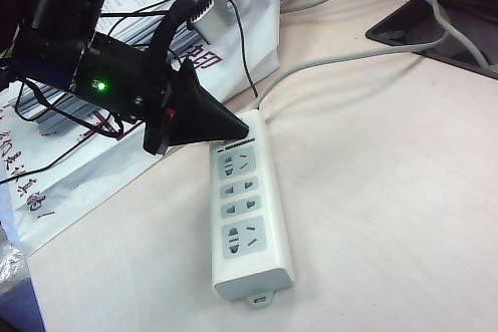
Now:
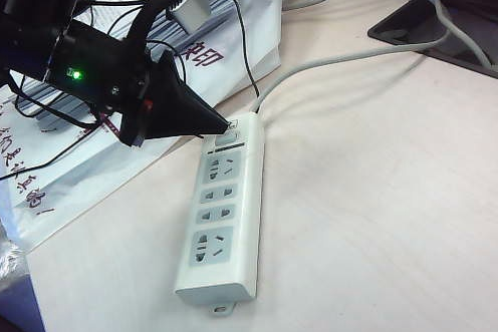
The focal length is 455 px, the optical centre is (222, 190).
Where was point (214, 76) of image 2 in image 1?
[213, 79]
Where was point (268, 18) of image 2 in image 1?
[267, 20]
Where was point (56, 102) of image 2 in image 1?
[58, 104]
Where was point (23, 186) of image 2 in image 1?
[24, 189]
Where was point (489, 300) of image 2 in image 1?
[488, 299]
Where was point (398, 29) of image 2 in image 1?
[396, 30]
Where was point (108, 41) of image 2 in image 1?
moved
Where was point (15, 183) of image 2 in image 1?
[16, 186]
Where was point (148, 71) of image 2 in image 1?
moved
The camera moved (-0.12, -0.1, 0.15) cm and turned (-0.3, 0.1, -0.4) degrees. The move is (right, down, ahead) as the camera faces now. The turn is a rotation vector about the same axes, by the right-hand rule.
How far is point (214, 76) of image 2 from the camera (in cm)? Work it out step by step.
In image 1: (213, 79)
Lens distortion: small
Without the rotation = (213, 79) rotated by (0.3, -0.1, 0.4) degrees = (213, 76)
Shift in x = 213 - 214 = -1 px, too small to triangulate
Estimated depth ≈ 53.8 cm
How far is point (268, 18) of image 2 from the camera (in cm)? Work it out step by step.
In image 1: (267, 20)
Lens distortion: small
Without the rotation = (267, 20) rotated by (0.3, -0.1, 0.4) degrees = (267, 18)
Shift in x = 267 - 268 = -1 px, too small to triangulate
Estimated depth ≈ 54.0 cm
